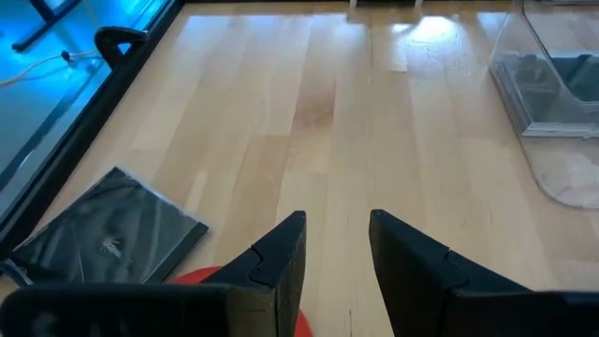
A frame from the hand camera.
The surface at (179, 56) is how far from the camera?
In camera coordinates, the surface at (179, 56) has a depth of 46.9 cm.
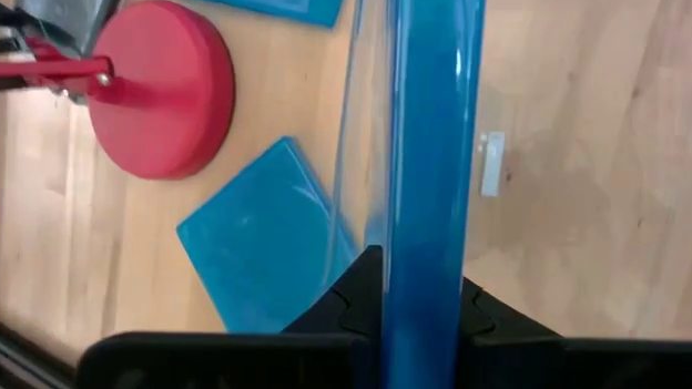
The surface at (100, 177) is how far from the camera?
In camera coordinates, the surface at (100, 177) has a depth of 35.1 cm.
